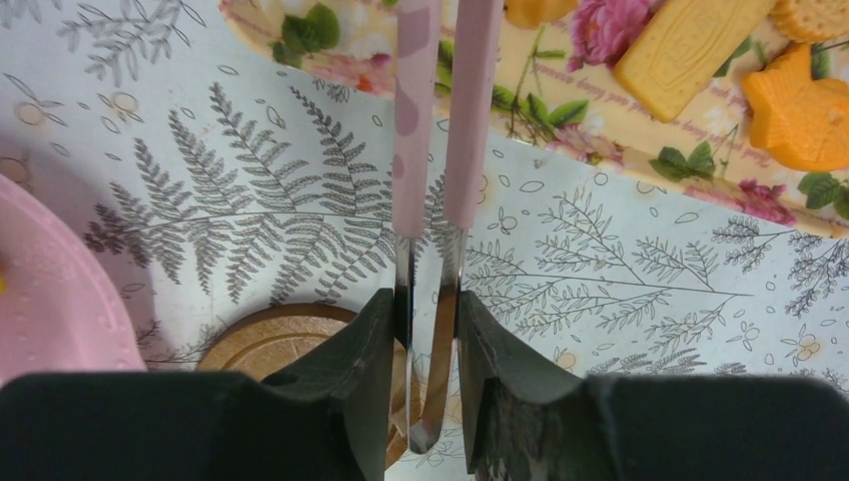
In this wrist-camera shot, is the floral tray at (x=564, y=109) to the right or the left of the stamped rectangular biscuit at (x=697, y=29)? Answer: Left.
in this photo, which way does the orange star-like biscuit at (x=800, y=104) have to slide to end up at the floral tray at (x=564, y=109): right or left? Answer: Left.
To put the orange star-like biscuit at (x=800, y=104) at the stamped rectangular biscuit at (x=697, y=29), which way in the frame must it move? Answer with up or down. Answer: Up.
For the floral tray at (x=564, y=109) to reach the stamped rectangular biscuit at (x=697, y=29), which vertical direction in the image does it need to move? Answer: Up.
